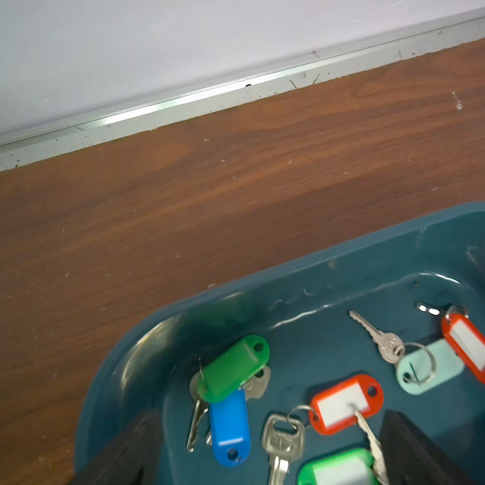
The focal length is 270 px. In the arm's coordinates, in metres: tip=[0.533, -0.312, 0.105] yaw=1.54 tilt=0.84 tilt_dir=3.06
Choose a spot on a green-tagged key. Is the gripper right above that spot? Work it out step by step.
Green-tagged key: pixel (233, 367)
Where the gripper would land: (258, 398)
Offset right in the picture: about -0.015 m
Offset up in the picture: about 0.016 m
Picture right, in the arm's axes = (cos(yaw), sin(yaw)) = (cos(1.54), sin(1.54)) = (0.031, 1.000)
Picture up, in the arm's axes = (-sin(yaw), cos(yaw)) = (-1.000, 0.031)
Move = offset right * picture right + offset up * picture up = -0.015 * (0.031, 1.000) + 0.016 * (-1.000, 0.031) = (-0.016, -0.015) m
Target = tip + move = (0.533, -0.312) + (-0.016, -0.015) = (0.517, -0.327) m
Distance to move = sqrt((-0.016)^2 + (-0.015)^2) = 0.022 m
Lined up (within 0.02 m)? 0.022 >= 0.02, so no
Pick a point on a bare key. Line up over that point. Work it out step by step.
Bare key: pixel (282, 443)
Where the gripper would land: (258, 398)
Offset right in the picture: about 0.014 m
Offset up in the picture: about -0.023 m
Picture right, in the arm's axes = (cos(yaw), sin(yaw)) = (cos(1.54), sin(1.54)) = (0.031, 1.000)
Picture up, in the arm's axes = (-sin(yaw), cos(yaw)) = (-1.000, 0.031)
Move = offset right * picture right + offset up * picture up = 0.014 * (0.031, 1.000) + (-0.023) * (-1.000, 0.031) = (0.023, 0.013) m
Target = tip + move = (0.533, -0.312) + (0.023, 0.013) = (0.556, -0.299) m
Distance to move = sqrt(0.023^2 + 0.013^2) = 0.026 m
Lined up to begin with (within 0.02 m)? 0.026 >= 0.02, so no
